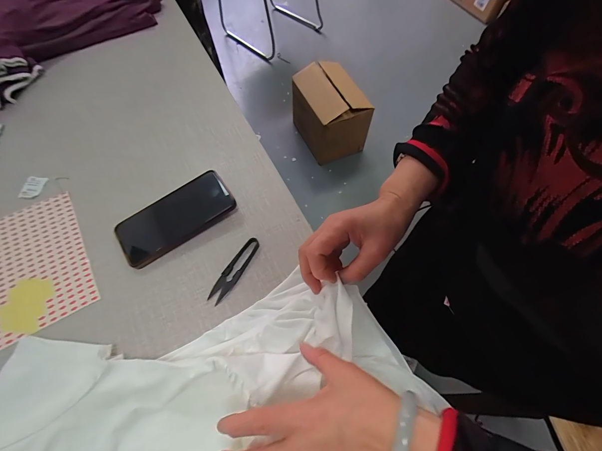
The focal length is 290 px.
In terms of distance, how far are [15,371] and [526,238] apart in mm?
513

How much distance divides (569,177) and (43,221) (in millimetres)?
599

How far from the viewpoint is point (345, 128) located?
4.516 feet

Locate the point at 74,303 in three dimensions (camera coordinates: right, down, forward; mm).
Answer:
(-294, 100, 381)

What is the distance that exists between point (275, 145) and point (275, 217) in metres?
1.270

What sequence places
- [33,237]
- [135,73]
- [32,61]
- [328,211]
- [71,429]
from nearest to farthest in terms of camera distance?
[71,429] < [33,237] < [32,61] < [135,73] < [328,211]

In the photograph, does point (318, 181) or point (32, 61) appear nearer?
point (32, 61)

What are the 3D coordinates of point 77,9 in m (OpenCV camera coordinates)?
(-0.499, -0.484, 0.659)

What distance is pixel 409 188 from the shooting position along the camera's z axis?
31.6 centimetres

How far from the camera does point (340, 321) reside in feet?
1.002

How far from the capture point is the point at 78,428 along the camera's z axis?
30.5 centimetres

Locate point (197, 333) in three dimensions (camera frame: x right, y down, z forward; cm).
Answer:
(-12.6, 13.2, 36.2)

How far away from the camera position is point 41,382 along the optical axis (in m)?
0.325

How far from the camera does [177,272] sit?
398 millimetres

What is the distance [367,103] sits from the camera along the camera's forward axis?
1.718 metres

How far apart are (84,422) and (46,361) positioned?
87mm

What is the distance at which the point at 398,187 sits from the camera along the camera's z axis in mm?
324

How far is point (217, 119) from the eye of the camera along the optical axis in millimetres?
549

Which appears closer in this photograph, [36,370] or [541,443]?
[36,370]

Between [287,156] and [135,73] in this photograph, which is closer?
[135,73]

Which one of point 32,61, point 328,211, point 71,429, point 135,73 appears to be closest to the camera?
point 71,429

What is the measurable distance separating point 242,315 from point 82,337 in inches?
7.75

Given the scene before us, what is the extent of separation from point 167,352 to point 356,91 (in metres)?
1.663
